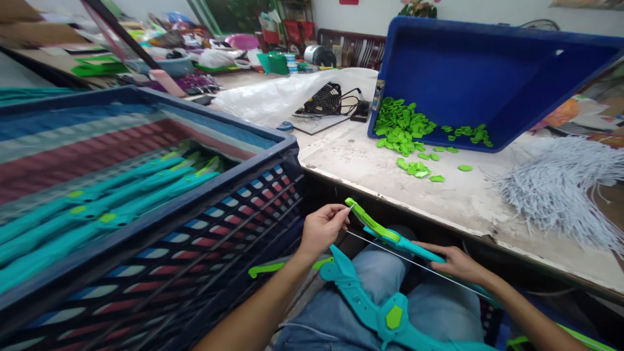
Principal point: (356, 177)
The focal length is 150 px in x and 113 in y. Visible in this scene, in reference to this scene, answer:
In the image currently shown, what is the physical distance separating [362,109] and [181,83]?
889 mm

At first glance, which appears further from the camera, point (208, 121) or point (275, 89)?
point (275, 89)

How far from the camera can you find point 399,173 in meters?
0.448

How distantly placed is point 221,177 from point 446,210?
458 mm

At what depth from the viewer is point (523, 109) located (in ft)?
1.554

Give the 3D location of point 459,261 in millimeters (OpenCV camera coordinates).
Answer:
(203, 221, 305)

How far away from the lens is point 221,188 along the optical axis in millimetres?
240

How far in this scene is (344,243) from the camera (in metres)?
0.929

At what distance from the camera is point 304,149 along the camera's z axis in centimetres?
49.7

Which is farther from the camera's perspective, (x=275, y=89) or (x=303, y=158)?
(x=275, y=89)

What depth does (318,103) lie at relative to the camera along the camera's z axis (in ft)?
2.008

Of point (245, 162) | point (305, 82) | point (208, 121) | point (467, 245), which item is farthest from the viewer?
point (467, 245)

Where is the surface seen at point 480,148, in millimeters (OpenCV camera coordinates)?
(443, -131, 555)

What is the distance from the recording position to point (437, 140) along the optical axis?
568mm

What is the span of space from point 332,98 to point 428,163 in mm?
486

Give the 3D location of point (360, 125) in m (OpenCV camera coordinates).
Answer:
(0.015, -0.265, 0.622)

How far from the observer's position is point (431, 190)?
1.364ft

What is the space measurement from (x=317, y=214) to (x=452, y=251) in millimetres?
296

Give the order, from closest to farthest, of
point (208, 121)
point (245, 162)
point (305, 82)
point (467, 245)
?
point (245, 162), point (208, 121), point (305, 82), point (467, 245)

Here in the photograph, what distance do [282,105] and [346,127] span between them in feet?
0.762

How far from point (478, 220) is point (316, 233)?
363 millimetres

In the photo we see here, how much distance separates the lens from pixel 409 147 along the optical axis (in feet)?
1.696
